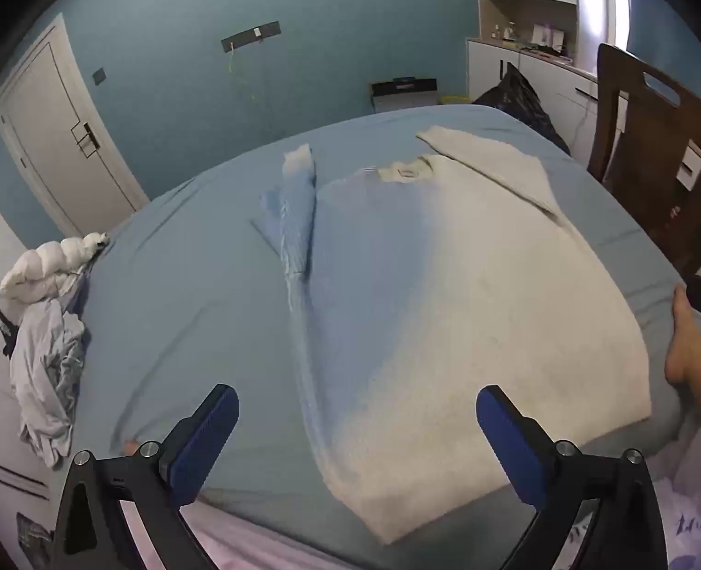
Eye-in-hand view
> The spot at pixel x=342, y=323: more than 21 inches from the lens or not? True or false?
false
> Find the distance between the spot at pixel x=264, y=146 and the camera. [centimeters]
88.7
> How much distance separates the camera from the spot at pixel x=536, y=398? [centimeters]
29.7
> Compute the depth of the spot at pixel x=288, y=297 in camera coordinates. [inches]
17.3
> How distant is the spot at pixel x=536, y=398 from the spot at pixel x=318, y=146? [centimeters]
83.8
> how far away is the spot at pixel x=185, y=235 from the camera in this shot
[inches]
25.8
